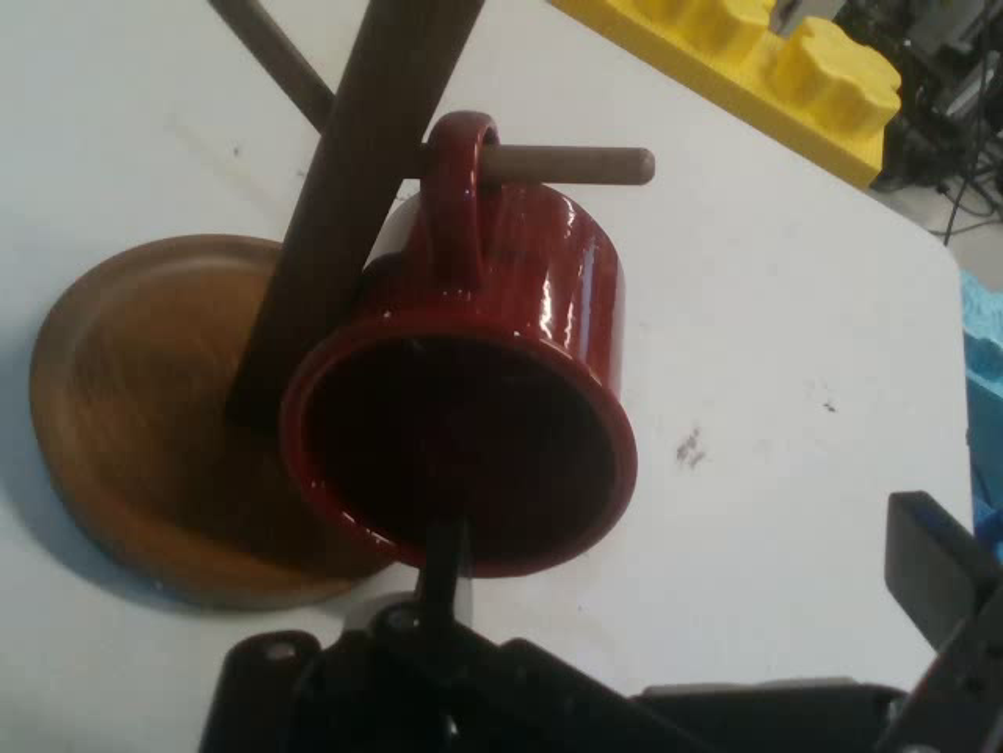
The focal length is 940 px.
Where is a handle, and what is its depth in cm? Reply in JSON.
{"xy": [458, 140], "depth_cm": 23.6}
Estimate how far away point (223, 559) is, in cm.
28.9
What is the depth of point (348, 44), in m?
0.511
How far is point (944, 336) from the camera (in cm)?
58.5
